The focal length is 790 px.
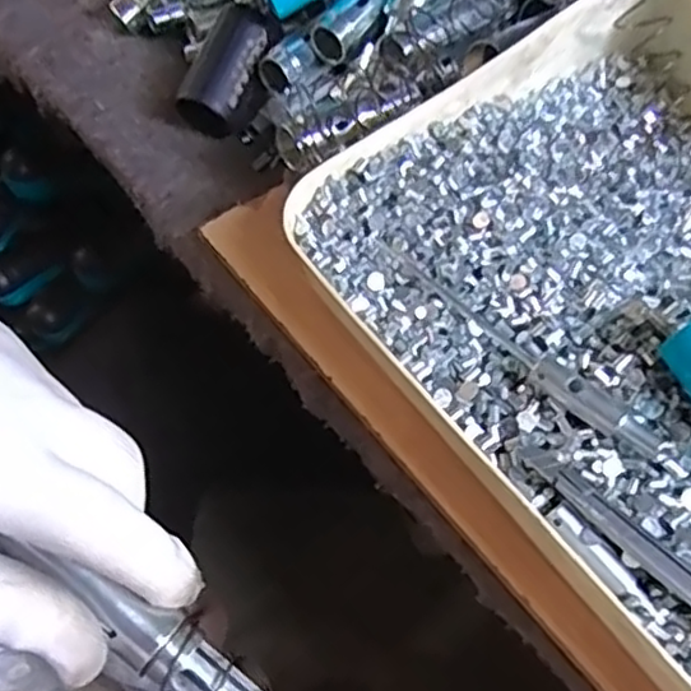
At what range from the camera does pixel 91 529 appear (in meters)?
0.21

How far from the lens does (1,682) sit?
38.9cm

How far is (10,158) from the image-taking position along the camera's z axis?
60.1cm

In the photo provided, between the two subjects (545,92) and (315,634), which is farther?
(315,634)

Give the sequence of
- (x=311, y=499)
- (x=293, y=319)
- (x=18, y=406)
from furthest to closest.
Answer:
(x=311, y=499) → (x=293, y=319) → (x=18, y=406)

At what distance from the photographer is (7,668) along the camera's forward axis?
0.39 meters

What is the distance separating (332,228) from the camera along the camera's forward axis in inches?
13.29

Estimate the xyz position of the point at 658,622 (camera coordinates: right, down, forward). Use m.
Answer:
(0.103, 0.091, 0.256)

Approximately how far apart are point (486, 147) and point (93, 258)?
0.36 metres

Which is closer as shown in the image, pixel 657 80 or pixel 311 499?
pixel 657 80

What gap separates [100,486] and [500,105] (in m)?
0.26

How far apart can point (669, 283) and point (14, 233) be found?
1.642ft

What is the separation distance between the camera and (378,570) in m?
0.86

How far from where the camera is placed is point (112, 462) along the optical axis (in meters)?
0.23

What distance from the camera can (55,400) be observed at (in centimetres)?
22.1

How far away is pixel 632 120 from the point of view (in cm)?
38.9

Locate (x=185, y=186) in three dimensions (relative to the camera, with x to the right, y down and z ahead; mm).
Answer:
(-83, -81, 411)

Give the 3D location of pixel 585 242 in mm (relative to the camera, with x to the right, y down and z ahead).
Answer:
(99, -42, 335)

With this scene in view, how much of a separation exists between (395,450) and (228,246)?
13.4 cm

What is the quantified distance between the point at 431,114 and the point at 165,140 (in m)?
0.15

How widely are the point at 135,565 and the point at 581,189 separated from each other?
0.25 m

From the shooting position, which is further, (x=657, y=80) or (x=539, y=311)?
(x=657, y=80)

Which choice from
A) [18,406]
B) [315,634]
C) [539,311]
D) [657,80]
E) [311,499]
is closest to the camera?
[18,406]
